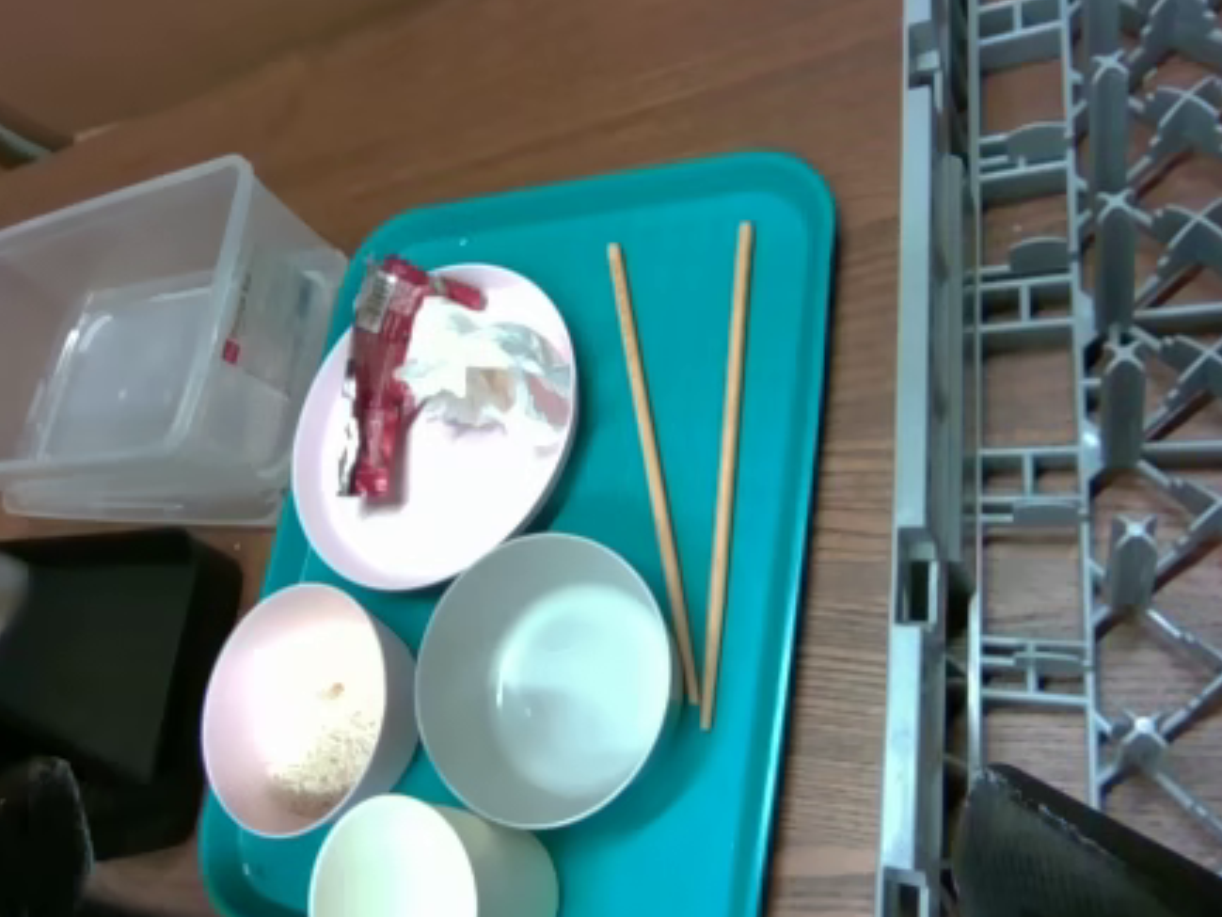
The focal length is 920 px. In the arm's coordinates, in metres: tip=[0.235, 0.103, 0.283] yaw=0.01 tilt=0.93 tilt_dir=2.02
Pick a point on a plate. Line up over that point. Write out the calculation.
Plate: pixel (441, 495)
Going straight down, the gripper lands at: (914, 834)
Gap right in the picture ≈ -0.213 m
Gap up in the picture ≈ 0.169 m
Picture right, in the arm's axes = (cos(yaw), sin(yaw)) = (cos(0.01), sin(0.01)) = (1.000, 0.010)
Picture up, in the arm's axes = (-sin(yaw), cos(yaw)) = (-0.010, 1.000)
Move = gap right × picture right + gap up × picture up = -0.213 × (1.000, 0.010) + 0.169 × (-0.010, 1.000) = (-0.215, 0.167) m
Goal = tip + move = (0.235, 0.103) + (-0.215, 0.167) = (0.020, 0.270) m
Distance to move = √((-0.215)² + 0.167²) = 0.272 m
Lined up to begin with (within 0.02 m)? 0.272 ≥ 0.02, so no
